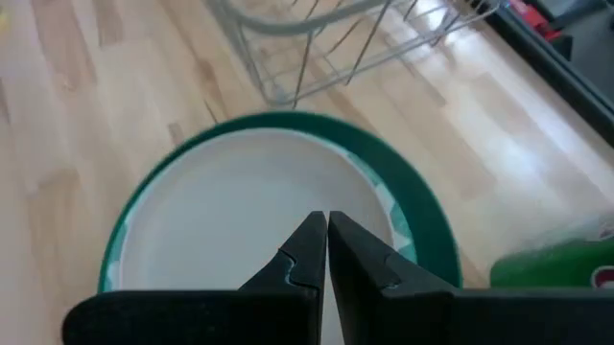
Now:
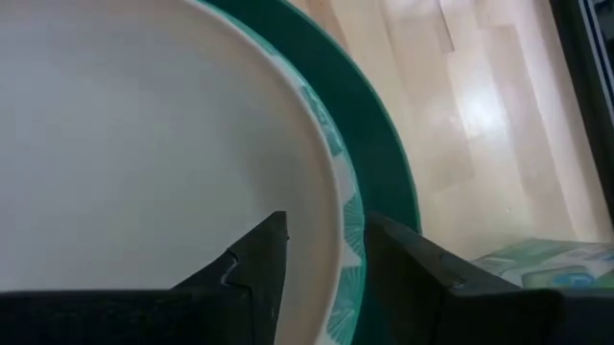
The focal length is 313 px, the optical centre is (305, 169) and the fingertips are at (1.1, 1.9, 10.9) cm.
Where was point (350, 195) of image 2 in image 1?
[391, 206]
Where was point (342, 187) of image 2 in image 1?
[385, 203]
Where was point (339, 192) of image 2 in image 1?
[384, 206]
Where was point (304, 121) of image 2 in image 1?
[355, 174]
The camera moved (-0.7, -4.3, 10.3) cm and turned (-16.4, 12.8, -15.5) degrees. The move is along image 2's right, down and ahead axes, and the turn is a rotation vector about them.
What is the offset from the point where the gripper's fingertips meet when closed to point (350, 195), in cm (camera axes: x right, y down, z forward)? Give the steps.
In image 1: (391, 206)
Lens distortion: small
Without the rotation = (391, 206) rotated by (16.4, -12.8, 15.5) degrees = (319, 128)
Parallax in y = 128 − 195 = -67 px
Pixels from centre = 128 − 169 = -41 px
Depth = (focal length × move down − pixels from centre × move ahead) ÷ parallax = (313 × (-4.3) − (-41) × 10.3) ÷ (-67) = (-1345.9 − (-422.3)) ÷ (-67) = -923.6 ÷ (-67) = 13.8 cm
Right of the camera = (x − centre x) × depth ÷ focal length = (350 − 305) × 13.8 ÷ 313 = 2.0 cm
Down from the camera = (y − centre y) × depth ÷ focal length = (195 − 169) × 13.8 ÷ 313 = 1.1 cm
From the fingertips = (right, down, depth) − fingertips = (2.0, 1.1, 13.8) − (1.1, 1.9, 10.9) = (0.9, -0.8, 2.9) cm
Between the fingers? no
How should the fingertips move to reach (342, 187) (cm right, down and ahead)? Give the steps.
In image 1: (385, 203)
Lens distortion: small
Without the rotation = (385, 203) rotated by (16.4, -12.8, 15.5) degrees = (314, 124)
Parallax in y = 124 − 187 = -63 px
Pixels from centre = 124 − 169 = -45 px
Depth = (focal length × move down − pixels from centre × move ahead) ÷ parallax = (313 × (-4.3) − (-45) × 10.3) ÷ (-63) = (-1345.9 − (-463.5)) ÷ (-63) = -882.4 ÷ (-63) = 14.0 cm
Right of the camera = (x − centre x) × depth ÷ focal length = (342 − 305) × 14.0 ÷ 313 = 1.7 cm
Down from the camera = (y − centre y) × depth ÷ focal length = (187 − 169) × 14.0 ÷ 313 = 0.8 cm
From the fingertips = (right, down, depth) − fingertips = (1.7, 0.8, 14.0) − (1.1, 1.9, 10.9) = (0.6, -1.1, 3.1) cm
Between the fingers? no
